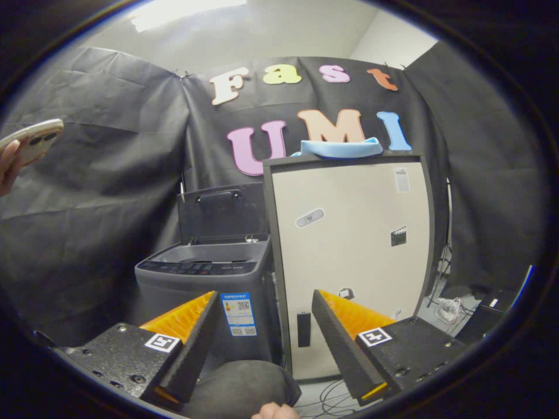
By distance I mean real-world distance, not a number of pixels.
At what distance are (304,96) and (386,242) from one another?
3.005 ft

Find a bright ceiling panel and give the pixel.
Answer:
[184, 11]

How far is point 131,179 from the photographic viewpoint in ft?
1.855

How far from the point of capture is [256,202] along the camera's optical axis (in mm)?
644

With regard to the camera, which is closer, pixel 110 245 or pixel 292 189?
pixel 292 189

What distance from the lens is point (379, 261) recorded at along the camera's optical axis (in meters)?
0.337

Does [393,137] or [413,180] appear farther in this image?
[393,137]

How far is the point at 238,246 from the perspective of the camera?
1.923ft

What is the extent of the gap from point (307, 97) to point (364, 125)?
34.0 cm

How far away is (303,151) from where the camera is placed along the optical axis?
0.346m

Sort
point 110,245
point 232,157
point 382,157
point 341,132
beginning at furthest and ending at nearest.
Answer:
point 232,157 → point 341,132 → point 110,245 → point 382,157

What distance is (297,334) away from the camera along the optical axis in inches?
13.57

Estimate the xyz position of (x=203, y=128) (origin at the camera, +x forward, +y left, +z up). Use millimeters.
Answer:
(881, 397, 502)

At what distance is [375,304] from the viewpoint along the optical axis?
1.115 feet

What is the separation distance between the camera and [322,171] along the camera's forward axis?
334 millimetres

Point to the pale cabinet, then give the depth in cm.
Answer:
[350,256], 33.8 cm

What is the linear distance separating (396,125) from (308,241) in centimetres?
98.7

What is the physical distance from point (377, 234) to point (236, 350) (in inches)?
18.17

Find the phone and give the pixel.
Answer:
(32, 139)

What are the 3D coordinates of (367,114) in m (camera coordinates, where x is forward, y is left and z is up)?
(0.822, -0.478, 0.581)
